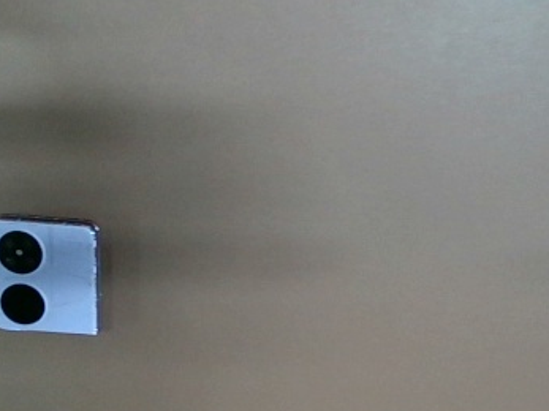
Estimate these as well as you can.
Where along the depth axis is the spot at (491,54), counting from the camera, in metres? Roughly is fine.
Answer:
0.41 m
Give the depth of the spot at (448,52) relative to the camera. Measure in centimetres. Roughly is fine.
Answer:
41 cm
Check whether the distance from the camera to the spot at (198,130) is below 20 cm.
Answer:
No
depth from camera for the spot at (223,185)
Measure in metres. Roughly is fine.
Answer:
0.44 m
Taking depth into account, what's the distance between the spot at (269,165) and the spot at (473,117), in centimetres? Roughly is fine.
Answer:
15 cm
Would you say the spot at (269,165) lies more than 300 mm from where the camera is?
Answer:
Yes
